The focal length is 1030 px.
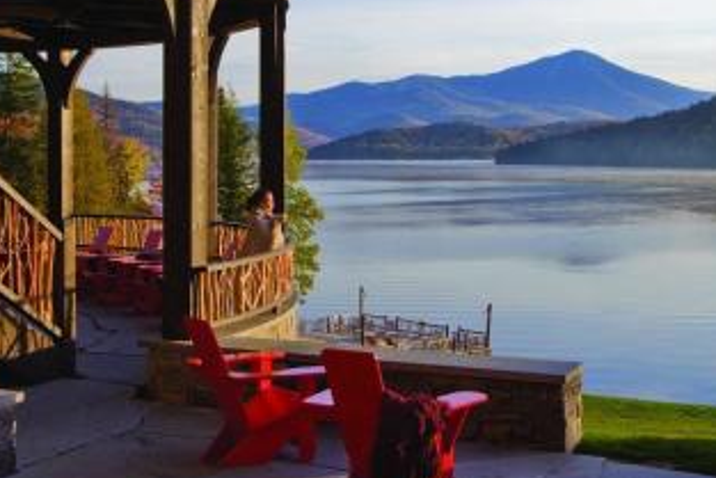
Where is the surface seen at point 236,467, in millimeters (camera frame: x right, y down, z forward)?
(-776, 1454, 6655)

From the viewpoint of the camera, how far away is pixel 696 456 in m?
7.09

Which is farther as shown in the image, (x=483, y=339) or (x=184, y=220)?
(x=483, y=339)

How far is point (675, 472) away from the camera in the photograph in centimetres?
668

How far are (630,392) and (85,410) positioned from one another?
2849 cm

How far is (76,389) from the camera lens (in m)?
8.78

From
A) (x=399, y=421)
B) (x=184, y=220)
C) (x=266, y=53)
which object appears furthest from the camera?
(x=266, y=53)

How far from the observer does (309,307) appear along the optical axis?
57.5 meters

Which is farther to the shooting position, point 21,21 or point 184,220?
point 21,21

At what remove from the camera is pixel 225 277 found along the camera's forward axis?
8991 mm

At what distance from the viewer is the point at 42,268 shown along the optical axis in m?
9.27

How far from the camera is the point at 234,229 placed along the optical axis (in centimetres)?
1356

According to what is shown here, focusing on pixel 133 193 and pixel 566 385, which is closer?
pixel 566 385

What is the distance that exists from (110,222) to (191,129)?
347 inches

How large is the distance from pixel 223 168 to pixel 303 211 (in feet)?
10.8

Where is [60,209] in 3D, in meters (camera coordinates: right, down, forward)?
(-3.97, -0.40, 13.64)

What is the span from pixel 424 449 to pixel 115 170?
43550 mm

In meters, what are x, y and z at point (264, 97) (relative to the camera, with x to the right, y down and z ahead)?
(-1.00, -1.51, 10.92)

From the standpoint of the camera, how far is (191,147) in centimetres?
810

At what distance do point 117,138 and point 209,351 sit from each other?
4896 cm

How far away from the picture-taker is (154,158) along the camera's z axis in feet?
231

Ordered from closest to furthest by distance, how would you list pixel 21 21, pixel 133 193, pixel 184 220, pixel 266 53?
pixel 184 220
pixel 266 53
pixel 21 21
pixel 133 193

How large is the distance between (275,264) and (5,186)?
2695 millimetres
